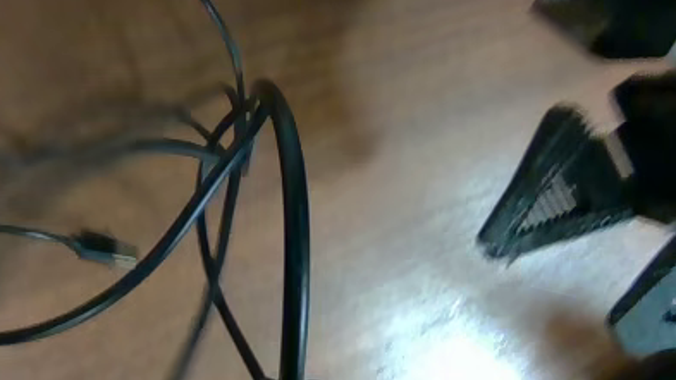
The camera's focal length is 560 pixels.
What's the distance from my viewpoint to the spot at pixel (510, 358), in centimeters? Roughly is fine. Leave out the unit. 41
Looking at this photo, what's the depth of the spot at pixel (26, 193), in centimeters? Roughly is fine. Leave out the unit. 27
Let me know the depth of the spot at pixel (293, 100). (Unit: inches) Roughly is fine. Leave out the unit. 13
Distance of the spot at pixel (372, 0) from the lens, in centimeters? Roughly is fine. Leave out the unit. 34
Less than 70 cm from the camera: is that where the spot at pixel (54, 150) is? yes
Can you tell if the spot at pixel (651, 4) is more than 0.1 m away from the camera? yes
